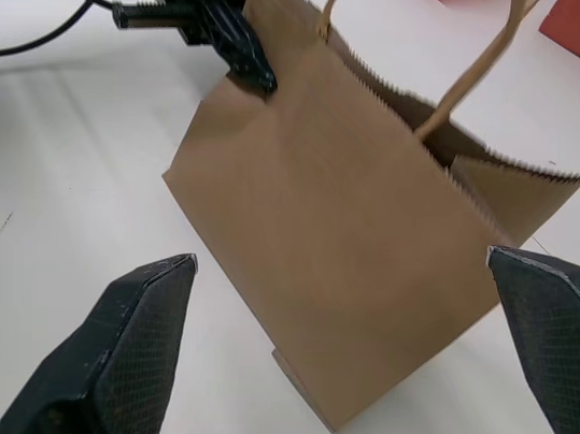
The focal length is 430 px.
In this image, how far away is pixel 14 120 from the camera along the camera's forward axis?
318 mm

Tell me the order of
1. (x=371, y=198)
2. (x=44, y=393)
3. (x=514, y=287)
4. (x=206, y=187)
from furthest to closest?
1. (x=206, y=187)
2. (x=371, y=198)
3. (x=514, y=287)
4. (x=44, y=393)

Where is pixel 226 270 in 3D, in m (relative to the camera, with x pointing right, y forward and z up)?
(-0.040, 0.274, -0.034)

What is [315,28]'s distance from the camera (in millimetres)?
214

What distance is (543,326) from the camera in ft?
0.258

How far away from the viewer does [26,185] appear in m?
0.292

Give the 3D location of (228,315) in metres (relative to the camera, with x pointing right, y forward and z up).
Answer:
(-0.037, 0.259, -0.060)

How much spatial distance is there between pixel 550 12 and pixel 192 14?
50.8 cm

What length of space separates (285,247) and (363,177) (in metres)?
0.065

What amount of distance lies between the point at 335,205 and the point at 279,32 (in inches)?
4.17

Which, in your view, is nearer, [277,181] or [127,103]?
[277,181]

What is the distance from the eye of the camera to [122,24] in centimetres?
26.5

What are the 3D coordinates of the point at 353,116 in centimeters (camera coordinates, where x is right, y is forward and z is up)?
(2.9, 19.4, 4.6)

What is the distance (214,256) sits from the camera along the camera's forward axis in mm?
282

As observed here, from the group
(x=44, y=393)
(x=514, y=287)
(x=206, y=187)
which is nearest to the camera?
(x=44, y=393)

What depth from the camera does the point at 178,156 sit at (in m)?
0.300

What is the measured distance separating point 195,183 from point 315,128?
0.109m

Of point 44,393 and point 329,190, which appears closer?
point 44,393

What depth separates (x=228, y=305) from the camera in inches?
10.32

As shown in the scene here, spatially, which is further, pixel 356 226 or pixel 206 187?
pixel 206 187

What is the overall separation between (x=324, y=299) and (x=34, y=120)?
26.1 cm

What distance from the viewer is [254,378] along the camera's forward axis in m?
0.237

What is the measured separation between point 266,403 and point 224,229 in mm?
107
